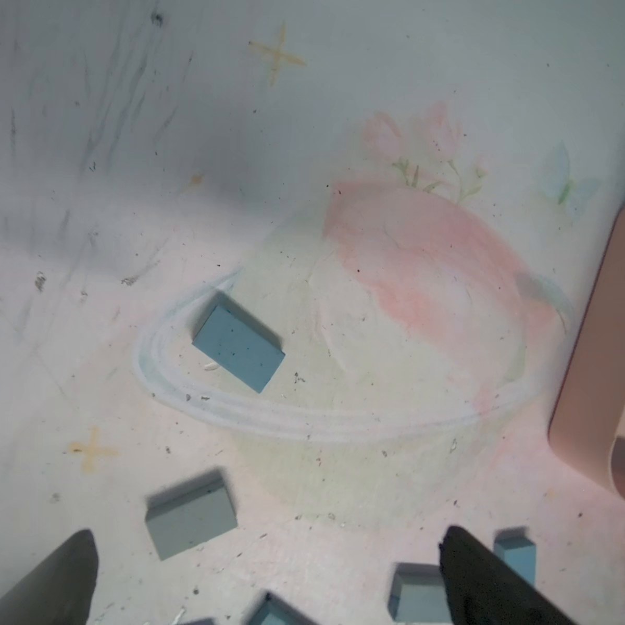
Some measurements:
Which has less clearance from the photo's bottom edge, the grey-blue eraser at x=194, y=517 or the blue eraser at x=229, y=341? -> the grey-blue eraser
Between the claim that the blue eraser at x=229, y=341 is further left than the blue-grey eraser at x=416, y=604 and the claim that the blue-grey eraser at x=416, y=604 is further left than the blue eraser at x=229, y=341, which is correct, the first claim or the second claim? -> the first claim
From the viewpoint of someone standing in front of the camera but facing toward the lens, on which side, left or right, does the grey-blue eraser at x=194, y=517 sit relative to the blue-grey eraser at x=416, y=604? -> right
